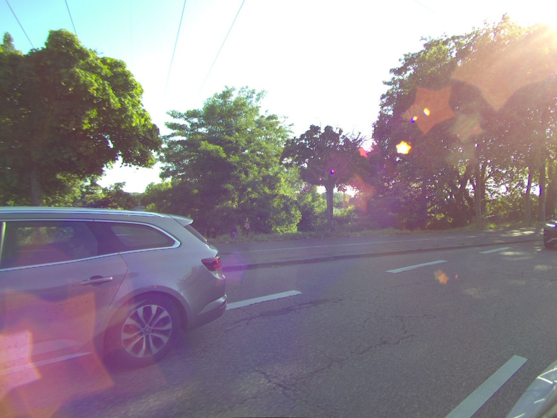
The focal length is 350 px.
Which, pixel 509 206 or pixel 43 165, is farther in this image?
pixel 509 206

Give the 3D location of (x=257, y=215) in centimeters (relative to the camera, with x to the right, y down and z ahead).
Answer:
(-174, 49, 2865)

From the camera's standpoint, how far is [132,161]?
10935 mm

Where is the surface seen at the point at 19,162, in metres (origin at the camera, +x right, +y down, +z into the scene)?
(-6.49, -1.13, 8.49)

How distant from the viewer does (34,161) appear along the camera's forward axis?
28.6 feet

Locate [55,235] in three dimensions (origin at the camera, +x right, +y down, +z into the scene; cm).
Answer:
(-188, 22, 287)

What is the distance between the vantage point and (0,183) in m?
9.58

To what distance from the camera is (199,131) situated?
28.7 metres

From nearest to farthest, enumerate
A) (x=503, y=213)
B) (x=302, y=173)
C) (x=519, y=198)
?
(x=302, y=173)
(x=519, y=198)
(x=503, y=213)

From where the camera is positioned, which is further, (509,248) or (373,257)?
(509,248)

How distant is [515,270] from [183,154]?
830 inches

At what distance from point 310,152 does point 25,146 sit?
11.0 metres

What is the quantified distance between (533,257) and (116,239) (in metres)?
11.5

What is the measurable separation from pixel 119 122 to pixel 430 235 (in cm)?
1279

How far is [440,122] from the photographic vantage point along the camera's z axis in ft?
66.8

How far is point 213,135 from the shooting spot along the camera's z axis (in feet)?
88.7

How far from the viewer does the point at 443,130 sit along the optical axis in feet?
67.7

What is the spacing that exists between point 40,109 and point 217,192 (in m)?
18.6

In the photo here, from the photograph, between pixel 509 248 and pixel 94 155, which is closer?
pixel 94 155

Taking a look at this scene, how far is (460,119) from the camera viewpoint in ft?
62.5

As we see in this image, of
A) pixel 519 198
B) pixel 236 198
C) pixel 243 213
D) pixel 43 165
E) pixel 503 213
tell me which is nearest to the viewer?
pixel 43 165

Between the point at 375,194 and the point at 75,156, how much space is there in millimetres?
26621

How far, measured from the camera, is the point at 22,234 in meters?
2.99
